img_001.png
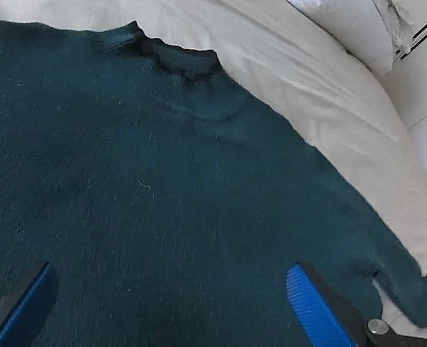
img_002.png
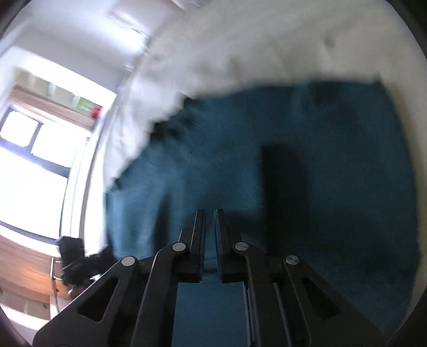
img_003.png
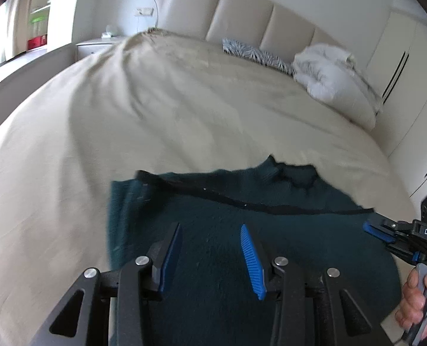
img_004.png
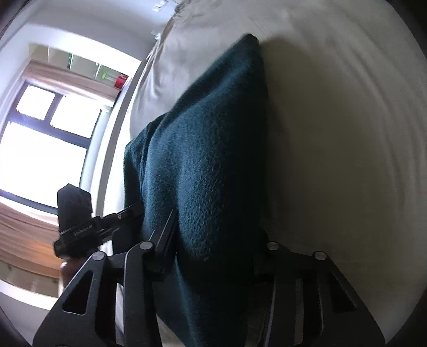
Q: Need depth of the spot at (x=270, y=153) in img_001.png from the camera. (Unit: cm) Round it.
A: Approximately 31 centimeters.
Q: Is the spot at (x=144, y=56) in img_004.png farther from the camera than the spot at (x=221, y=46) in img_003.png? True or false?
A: True.
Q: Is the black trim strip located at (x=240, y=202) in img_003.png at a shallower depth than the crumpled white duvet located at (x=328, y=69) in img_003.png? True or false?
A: True.
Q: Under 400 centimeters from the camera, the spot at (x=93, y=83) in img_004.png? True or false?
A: True.
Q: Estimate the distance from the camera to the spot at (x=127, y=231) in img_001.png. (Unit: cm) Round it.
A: Approximately 17 centimeters.
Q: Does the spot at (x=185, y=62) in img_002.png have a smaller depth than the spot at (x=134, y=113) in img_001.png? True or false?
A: False.
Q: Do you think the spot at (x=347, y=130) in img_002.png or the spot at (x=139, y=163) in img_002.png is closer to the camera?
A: The spot at (x=347, y=130) in img_002.png.
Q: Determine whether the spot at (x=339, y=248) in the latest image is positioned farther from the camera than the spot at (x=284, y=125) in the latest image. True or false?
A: False.
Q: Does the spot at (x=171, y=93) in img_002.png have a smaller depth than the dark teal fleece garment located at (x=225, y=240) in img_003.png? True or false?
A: False.
